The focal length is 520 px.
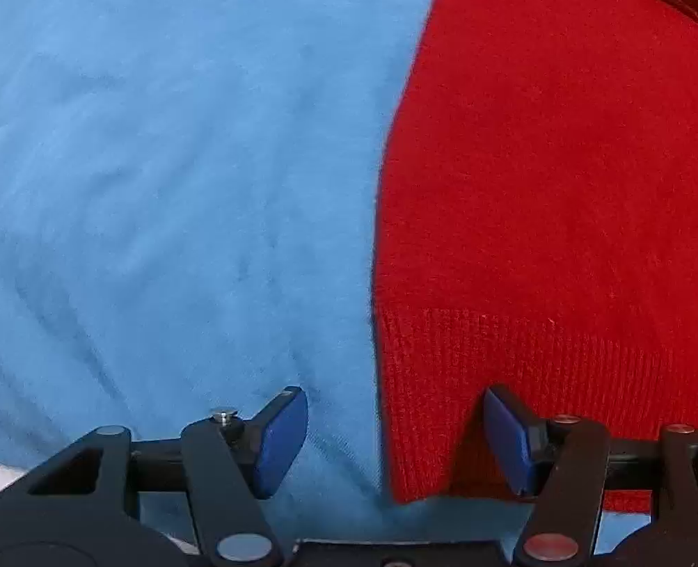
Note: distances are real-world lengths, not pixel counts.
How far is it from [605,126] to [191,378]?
202 mm

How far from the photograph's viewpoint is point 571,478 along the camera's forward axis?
3.00 inches

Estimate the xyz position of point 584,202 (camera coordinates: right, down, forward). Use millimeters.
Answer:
(94, -33, 191)

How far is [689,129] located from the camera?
222 mm

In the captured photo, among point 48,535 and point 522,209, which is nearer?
point 48,535

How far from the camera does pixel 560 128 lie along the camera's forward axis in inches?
7.95

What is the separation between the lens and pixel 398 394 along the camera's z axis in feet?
0.488

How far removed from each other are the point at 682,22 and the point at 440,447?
0.321m

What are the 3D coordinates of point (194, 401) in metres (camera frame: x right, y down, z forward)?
(-0.046, 0.035, 0.146)

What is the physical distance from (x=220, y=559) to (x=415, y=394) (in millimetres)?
96

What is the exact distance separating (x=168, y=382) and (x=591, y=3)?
29.3 cm

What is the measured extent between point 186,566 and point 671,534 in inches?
2.59

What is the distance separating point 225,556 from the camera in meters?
0.060

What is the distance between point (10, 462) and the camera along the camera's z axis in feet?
0.445

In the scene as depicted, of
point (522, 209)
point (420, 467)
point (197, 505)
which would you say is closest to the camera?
point (197, 505)

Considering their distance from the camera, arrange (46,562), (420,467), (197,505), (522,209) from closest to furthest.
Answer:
(46,562)
(197,505)
(420,467)
(522,209)

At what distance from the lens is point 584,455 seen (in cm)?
8.4

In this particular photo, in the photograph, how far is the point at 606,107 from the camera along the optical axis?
0.699ft

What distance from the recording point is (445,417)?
5.72 inches

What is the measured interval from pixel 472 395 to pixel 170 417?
0.297 ft

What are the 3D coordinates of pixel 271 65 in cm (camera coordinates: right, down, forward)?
(-3.3, -8.7, 19.2)

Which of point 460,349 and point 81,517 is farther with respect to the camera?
point 460,349

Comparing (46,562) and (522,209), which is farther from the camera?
(522,209)
